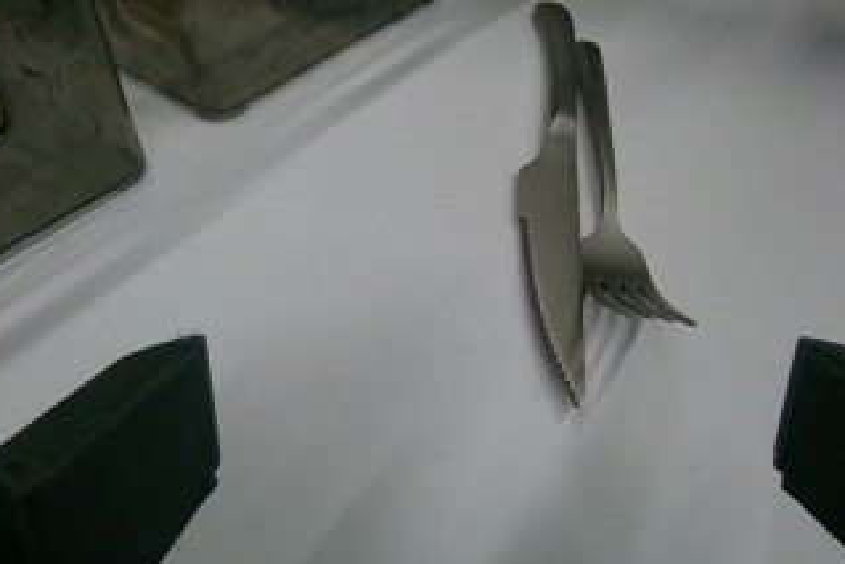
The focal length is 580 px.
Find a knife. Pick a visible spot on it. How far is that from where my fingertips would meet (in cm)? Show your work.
Where the fingertips would meet: at (494, 356), depth ≈ 11.4 cm
Knife: at (549, 176), depth ≈ 20.8 cm
Ahead = object depth − fingertip depth = 20.8 − 11.4 = 9.4 cm
Right of the fingertips ≈ 2.8 cm
Down from the fingertips ≈ -5.9 cm
Distance = √(ahead² + right² + down²) = √(9.4² + 2.8² + (-5.9)²) = 11.4 cm
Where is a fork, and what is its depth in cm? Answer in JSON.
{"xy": [615, 266], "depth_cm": 18.4}
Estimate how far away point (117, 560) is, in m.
0.07
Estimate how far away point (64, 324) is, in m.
0.15
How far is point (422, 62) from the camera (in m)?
0.25
